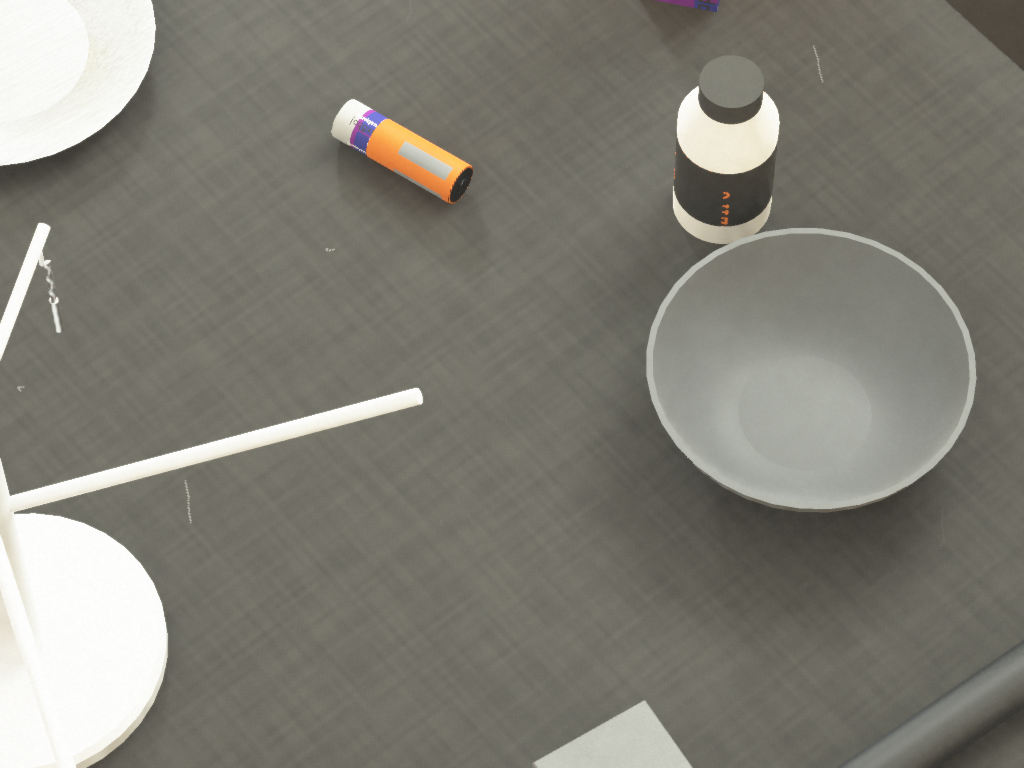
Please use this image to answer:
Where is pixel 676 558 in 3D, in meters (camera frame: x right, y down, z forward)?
(0.075, 0.080, 1.658)

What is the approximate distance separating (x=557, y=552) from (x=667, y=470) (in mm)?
67

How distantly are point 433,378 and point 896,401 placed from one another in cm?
21.7

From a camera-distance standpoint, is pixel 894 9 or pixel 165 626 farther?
pixel 894 9

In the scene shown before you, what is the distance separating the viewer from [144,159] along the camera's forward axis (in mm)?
1774

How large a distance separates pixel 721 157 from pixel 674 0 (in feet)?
0.518

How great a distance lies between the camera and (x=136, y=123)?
70.28 inches

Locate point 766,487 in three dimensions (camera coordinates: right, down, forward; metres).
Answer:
(0.117, 0.047, 1.665)

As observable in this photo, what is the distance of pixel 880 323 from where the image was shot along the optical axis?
5.589ft

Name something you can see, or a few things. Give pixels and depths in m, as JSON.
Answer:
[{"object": "bowl", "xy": [810, 369], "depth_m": 1.706}]

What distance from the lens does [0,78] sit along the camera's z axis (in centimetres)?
179.5

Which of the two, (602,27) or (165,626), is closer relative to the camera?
(165,626)

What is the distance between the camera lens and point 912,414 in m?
1.684

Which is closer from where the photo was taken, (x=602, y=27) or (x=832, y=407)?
(x=832, y=407)

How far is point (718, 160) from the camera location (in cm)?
168.8

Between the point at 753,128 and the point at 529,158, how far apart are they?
138 mm

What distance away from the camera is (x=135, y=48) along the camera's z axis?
70.54 inches

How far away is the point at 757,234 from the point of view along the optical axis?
1.695 metres
